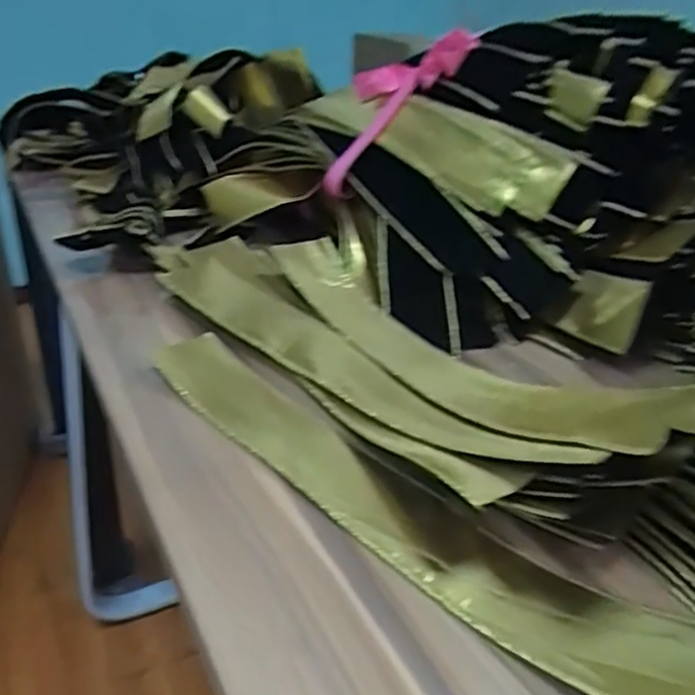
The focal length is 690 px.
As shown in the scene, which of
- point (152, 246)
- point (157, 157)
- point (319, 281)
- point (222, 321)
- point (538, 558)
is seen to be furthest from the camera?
point (157, 157)

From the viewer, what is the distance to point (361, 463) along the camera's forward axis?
0.452 m

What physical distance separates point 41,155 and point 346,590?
1019mm

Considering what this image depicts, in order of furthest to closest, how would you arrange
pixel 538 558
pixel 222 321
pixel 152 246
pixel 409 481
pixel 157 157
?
pixel 157 157 > pixel 152 246 > pixel 222 321 > pixel 409 481 > pixel 538 558

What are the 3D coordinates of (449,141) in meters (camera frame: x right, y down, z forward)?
(0.099, -0.200, 0.673)

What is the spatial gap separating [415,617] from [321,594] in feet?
0.168

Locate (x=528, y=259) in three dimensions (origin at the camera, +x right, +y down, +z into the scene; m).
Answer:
(0.169, -0.083, 0.645)

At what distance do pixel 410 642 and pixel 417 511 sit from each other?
0.301ft

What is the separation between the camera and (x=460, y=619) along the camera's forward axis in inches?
13.34

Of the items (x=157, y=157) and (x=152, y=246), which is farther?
(x=157, y=157)

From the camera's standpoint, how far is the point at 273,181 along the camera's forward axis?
816mm

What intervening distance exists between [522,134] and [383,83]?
6.80 inches

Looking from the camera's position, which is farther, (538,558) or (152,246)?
(152,246)

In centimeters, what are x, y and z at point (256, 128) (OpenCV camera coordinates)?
(-12.1, -28.9, 91.2)

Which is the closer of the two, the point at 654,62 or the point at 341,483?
the point at 341,483

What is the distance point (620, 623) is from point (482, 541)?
0.084 meters

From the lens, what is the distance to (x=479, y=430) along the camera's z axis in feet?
1.412

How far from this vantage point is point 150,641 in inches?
50.33

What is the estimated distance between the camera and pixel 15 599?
1511 mm

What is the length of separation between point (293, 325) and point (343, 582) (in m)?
0.263

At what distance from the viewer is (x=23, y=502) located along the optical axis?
68.43 inches

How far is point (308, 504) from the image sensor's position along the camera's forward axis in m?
0.413

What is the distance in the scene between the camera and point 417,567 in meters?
0.372
